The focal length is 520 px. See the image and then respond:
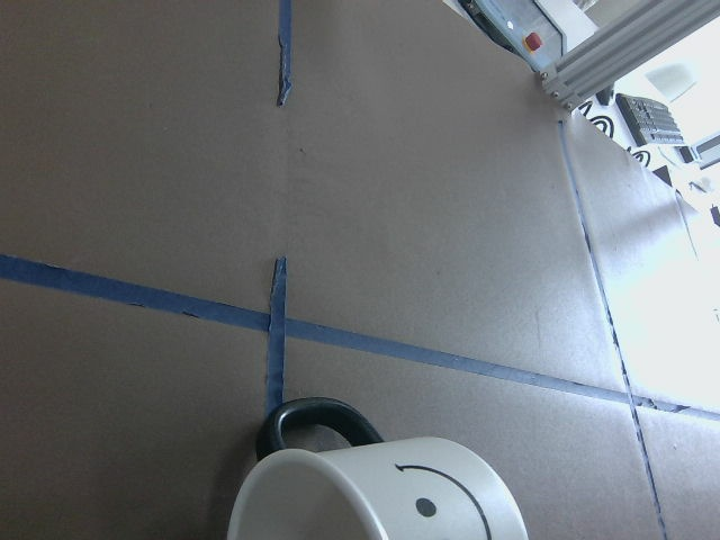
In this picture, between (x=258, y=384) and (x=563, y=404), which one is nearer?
(x=258, y=384)

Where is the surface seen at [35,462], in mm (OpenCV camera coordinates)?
(-116, 68, 186)

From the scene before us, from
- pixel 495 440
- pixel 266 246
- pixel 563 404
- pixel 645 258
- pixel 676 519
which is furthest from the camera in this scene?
pixel 645 258

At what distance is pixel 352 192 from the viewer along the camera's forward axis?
0.351 metres

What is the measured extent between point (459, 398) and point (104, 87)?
275mm

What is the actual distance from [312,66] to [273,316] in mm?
195

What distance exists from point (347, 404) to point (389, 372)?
0.044m

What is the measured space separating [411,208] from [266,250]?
5.46 inches

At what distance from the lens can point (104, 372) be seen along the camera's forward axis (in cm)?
21.2

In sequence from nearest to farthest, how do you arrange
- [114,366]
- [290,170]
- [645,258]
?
[114,366]
[290,170]
[645,258]

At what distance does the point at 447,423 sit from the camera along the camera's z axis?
1.082 ft

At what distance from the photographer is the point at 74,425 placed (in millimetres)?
199

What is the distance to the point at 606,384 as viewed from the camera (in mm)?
489

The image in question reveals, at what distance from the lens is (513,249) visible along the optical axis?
0.465 metres

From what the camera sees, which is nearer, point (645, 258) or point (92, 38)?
point (92, 38)

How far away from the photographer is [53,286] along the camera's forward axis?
21.1 centimetres

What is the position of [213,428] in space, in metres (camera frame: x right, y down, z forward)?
(-0.066, 0.070, 0.233)

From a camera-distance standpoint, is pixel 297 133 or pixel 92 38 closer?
pixel 92 38

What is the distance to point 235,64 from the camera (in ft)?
1.058

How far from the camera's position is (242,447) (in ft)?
0.783

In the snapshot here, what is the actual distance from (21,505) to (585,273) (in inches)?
20.15

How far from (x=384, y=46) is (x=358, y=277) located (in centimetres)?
22.9

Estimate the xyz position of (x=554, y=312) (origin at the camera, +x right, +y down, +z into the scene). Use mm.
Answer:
(175, 36, 471)
